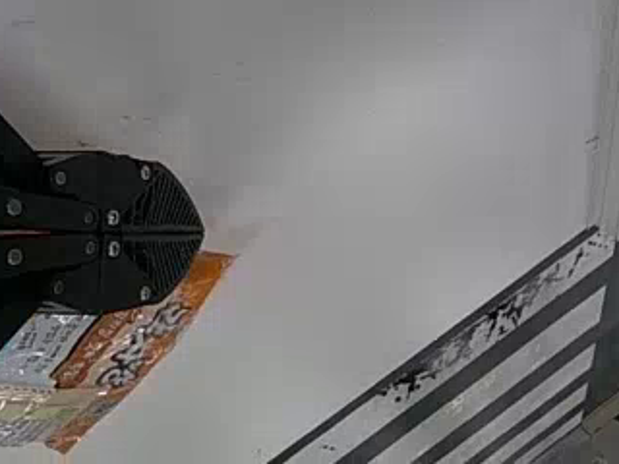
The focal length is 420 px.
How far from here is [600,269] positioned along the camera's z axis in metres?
2.544

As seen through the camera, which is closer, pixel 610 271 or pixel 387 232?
pixel 387 232

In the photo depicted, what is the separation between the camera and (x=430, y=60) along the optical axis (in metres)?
0.263

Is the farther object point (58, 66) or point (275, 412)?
point (275, 412)

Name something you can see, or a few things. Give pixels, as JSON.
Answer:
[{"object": "bag", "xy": [144, 354]}]

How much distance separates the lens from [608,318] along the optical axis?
124.56 inches

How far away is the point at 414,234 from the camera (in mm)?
354

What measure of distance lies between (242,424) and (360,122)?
0.304m

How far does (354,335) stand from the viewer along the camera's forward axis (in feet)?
1.313

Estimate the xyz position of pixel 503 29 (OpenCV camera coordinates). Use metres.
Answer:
(0.130, -0.135, 0.272)

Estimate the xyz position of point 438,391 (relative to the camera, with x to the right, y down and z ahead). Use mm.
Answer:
(785, 972, 2519)

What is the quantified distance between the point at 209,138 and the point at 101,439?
26.0 centimetres

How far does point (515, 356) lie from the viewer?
2.759 metres

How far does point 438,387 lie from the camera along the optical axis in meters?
2.481

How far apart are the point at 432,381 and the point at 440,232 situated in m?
2.285

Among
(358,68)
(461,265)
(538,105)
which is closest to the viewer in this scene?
(358,68)

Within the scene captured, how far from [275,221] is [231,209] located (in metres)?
0.034

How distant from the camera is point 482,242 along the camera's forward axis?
0.404 m
